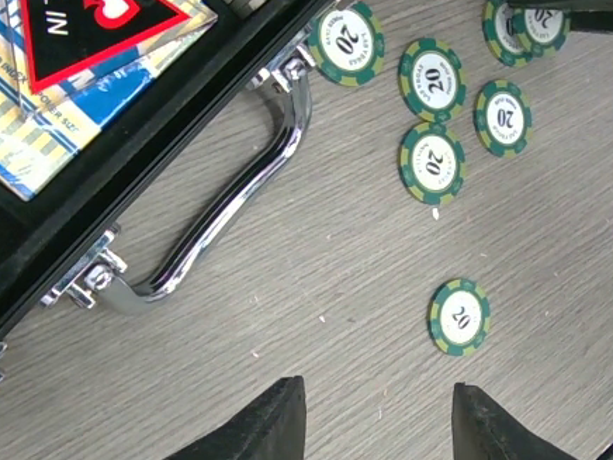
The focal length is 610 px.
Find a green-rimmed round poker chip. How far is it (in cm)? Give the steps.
Location: (499, 109)
Opposite edges: (503, 80), (503, 156)
Size in pixels = 156 - 80 = 76 px
Actual size ≈ 4.0 cm
Depth = focal length · actual size / size in pixels = 610 · 4.0 / 76 = 32.1 cm
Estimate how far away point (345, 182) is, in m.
0.276
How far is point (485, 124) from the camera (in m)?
0.315
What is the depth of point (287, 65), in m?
0.223
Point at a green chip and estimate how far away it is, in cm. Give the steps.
Location: (429, 64)
Opposite edges: (422, 38), (441, 123)
Size in pixels = √((441 - 422)² + (123 - 38)²) = 87 px
Actual size ≈ 4.1 cm
Depth = focal length · actual size / size in pixels = 610 · 4.1 / 87 = 28.7 cm
